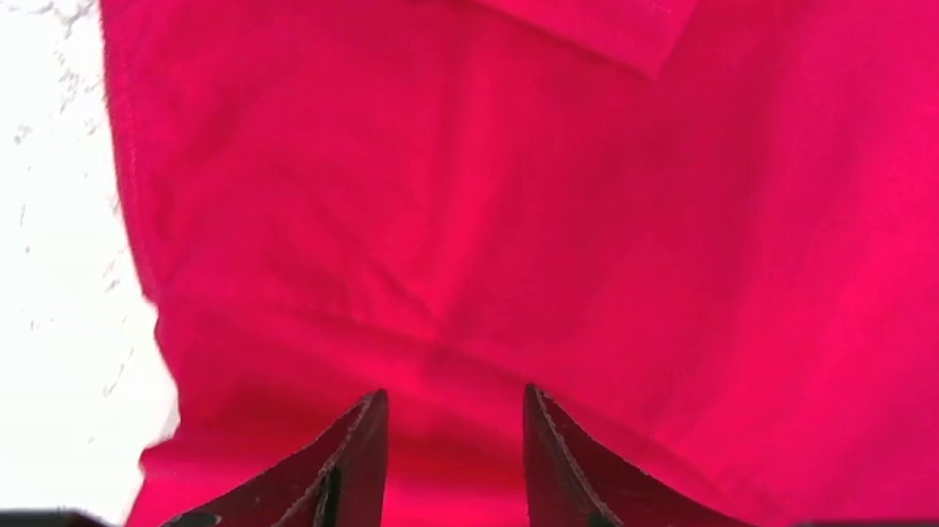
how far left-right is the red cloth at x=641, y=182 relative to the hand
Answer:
5.4 centimetres to the right
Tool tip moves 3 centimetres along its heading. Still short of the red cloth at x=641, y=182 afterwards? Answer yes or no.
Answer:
yes
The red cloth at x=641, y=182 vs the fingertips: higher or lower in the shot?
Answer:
higher
